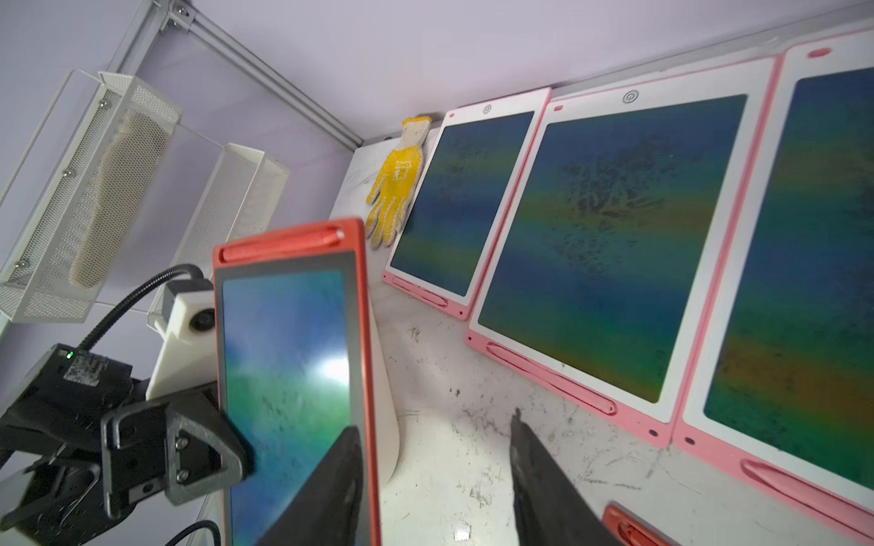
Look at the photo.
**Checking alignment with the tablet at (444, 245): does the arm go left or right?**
right

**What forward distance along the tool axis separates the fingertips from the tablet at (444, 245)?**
323 mm

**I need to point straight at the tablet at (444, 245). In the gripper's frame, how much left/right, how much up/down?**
right by 15 mm, down by 73 mm

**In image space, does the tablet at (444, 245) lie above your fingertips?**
yes

